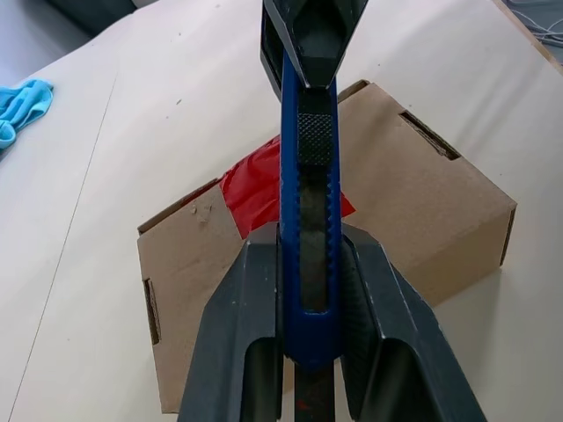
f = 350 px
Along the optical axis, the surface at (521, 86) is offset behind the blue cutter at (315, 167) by 14.1 cm.
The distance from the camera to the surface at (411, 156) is 15.1 cm.
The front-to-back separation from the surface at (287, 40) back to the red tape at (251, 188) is 8.1 cm.
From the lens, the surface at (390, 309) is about 6.2 cm away.
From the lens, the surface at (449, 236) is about 12.5 cm away.
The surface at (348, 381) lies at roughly 7.2 cm from the camera.
